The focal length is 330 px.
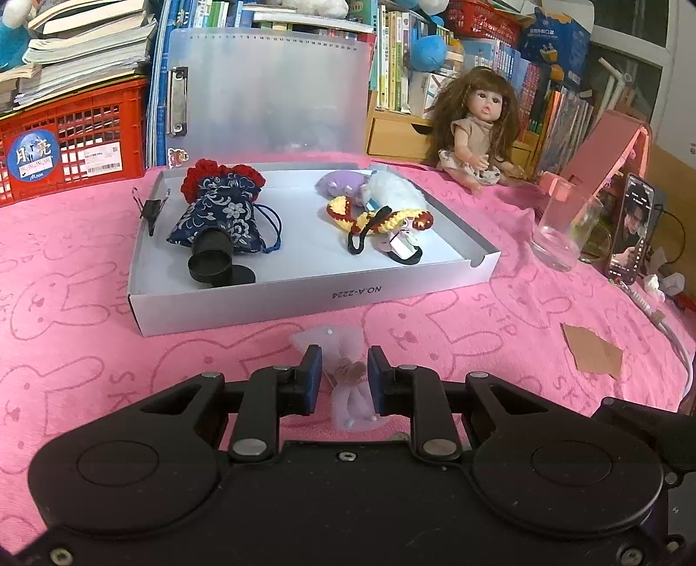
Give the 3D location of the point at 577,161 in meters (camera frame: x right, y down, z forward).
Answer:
(0.389, -0.190, 0.421)

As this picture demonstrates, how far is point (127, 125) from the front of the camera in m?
0.33

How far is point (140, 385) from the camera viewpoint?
0.15 metres

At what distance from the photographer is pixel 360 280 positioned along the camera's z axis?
0.22 meters

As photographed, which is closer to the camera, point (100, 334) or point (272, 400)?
point (272, 400)

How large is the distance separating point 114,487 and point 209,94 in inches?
18.36

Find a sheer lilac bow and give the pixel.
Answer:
(348,389)

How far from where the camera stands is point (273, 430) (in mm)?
64

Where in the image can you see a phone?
[628,230]

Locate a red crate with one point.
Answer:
[65,139]

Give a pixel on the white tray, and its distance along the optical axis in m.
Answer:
[304, 300], 0.211 m

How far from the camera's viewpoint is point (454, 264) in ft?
0.82

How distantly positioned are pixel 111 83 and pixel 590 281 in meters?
0.68

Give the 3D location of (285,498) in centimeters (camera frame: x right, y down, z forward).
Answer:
(-1.1, 3.9, 4.6)

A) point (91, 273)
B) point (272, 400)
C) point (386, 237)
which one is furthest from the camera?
point (386, 237)

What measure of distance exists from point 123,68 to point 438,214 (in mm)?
437

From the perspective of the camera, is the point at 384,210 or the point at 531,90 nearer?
the point at 384,210

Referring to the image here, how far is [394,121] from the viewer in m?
0.54

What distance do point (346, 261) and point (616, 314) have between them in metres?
0.34

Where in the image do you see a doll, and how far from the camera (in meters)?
(476, 130), 0.520 meters

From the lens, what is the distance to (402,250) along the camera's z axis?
0.28 meters

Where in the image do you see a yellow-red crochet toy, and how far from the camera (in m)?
(394, 219), 0.293 m

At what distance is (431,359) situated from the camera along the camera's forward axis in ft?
0.68
